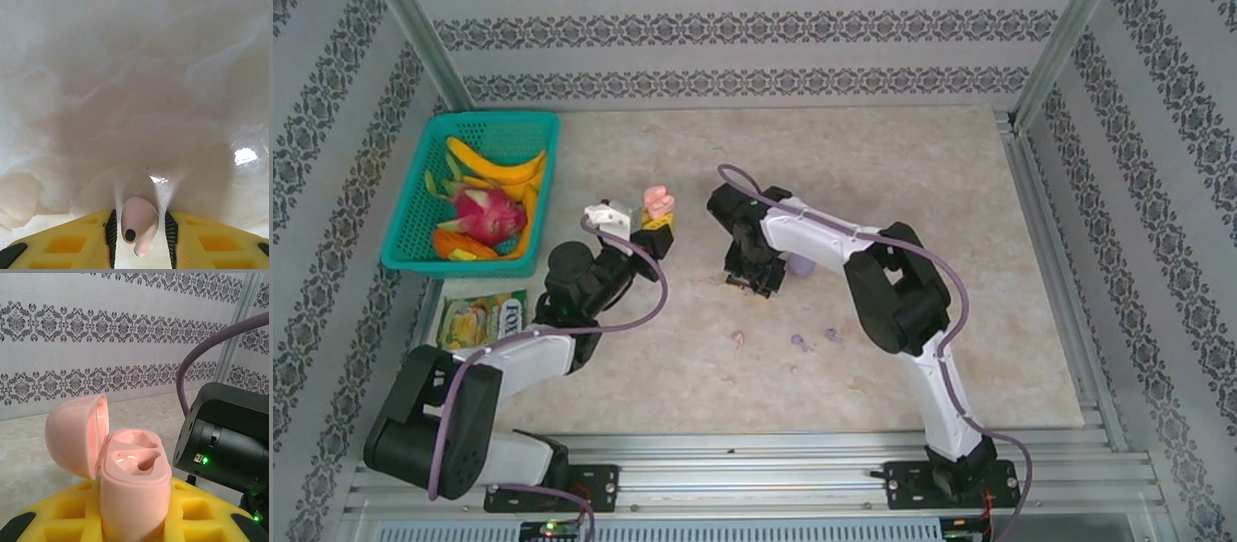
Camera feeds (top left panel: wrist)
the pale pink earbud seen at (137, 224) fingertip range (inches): 0.5
